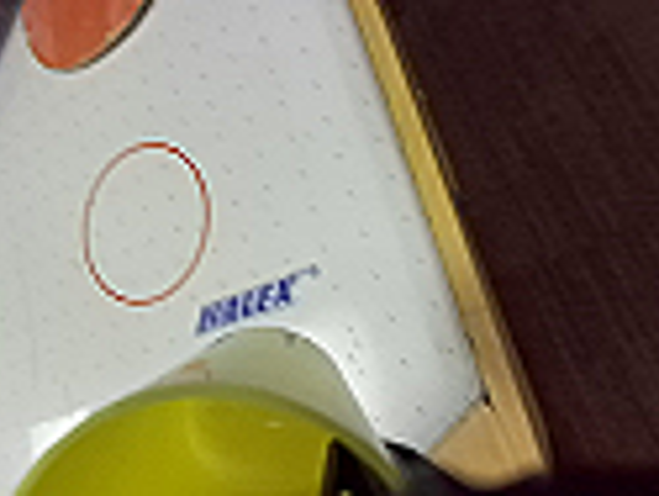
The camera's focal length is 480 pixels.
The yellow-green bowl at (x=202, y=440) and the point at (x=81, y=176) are 31.1cm apart.
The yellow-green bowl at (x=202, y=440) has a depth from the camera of 15.0cm.
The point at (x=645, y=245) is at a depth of 86.8cm.
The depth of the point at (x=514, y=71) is 97.3cm.
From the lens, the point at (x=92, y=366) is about 36.1cm away.
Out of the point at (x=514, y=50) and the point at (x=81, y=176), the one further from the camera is the point at (x=514, y=50).
